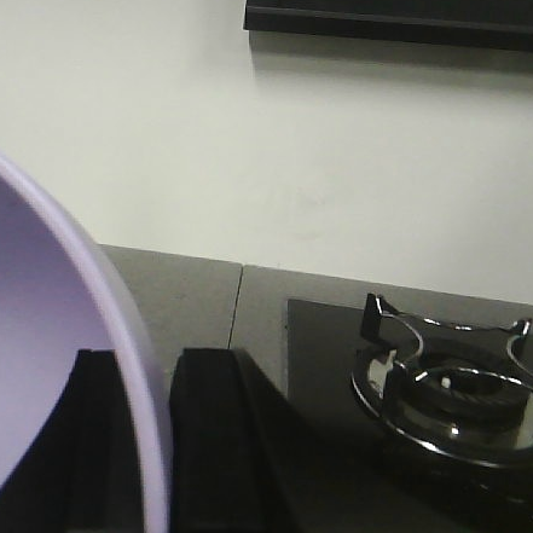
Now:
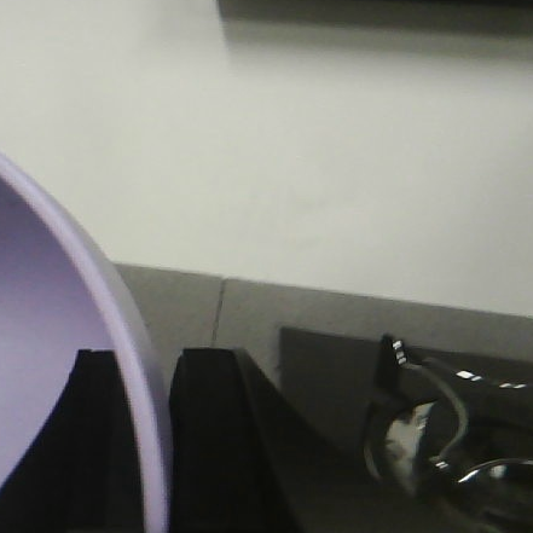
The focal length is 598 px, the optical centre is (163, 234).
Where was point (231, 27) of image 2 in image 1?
[260, 60]
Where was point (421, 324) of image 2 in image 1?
[401, 303]
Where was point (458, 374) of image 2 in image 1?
[425, 320]
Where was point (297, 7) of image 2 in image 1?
[313, 48]
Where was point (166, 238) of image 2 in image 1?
[197, 228]
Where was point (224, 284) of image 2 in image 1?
[243, 267]
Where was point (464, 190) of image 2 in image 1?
[440, 197]
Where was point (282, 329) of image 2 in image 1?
[289, 301]
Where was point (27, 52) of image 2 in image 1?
[96, 72]
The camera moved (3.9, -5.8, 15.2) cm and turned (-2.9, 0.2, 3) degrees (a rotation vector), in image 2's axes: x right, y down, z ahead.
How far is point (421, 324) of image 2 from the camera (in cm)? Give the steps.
Match in image 1: (401, 303)
Lens distortion: small
With the camera's turn undone = (401, 303) rotated by (2.9, -0.2, -3) degrees = (400, 260)
Shift in y = 260 - 324 = -64 px
Pixels from centre = 260 - 234 = 26 px
Depth = (focal length * move down - pixels from centre * move ahead) / shift = (598 * (-5.8) - 26 * 15.2) / (-64) = (-3468.4 - 395.2) / (-64) = -3863.6 / (-64) = 60.4 cm
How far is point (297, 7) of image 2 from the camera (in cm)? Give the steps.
Match in image 1: (313, 48)
Lens distortion: small
With the camera's turn undone = (313, 48) rotated by (2.9, -0.2, -3) degrees = (303, 7)
Shift in x = 303 - 297 = 6 px, too small to triangulate
Estimated depth ~ 57.6 cm
